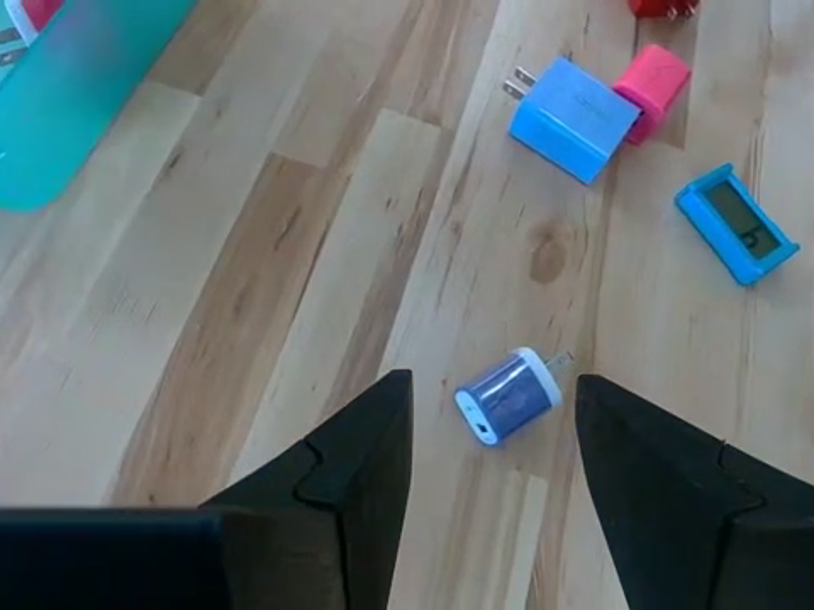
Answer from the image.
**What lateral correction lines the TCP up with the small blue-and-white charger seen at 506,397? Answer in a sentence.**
The arm's lateral step to align the jaws with the small blue-and-white charger seen at 506,397 is 1.5 centimeters right.

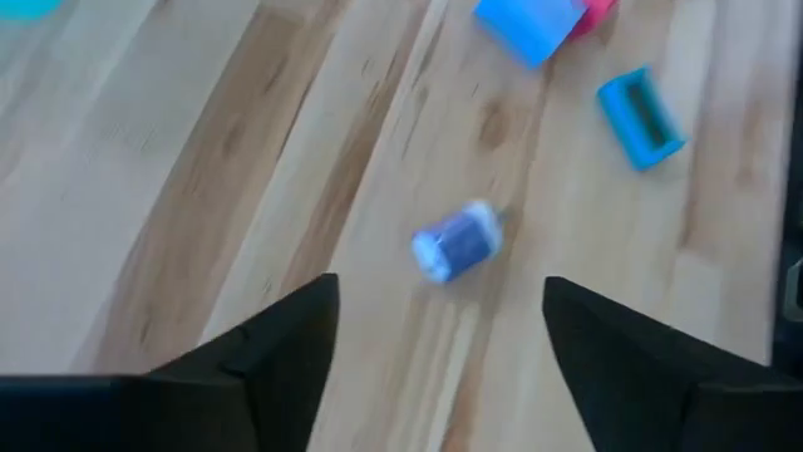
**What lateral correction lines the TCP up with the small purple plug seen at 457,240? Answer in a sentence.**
The arm's lateral step to align the jaws with the small purple plug seen at 457,240 is 1.6 centimeters right.

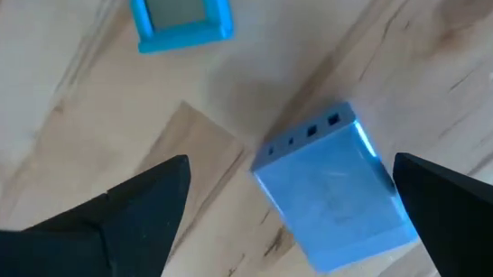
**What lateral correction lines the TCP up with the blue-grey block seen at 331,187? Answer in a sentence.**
The arm's lateral step to align the jaws with the blue-grey block seen at 331,187 is 1.2 centimeters right.

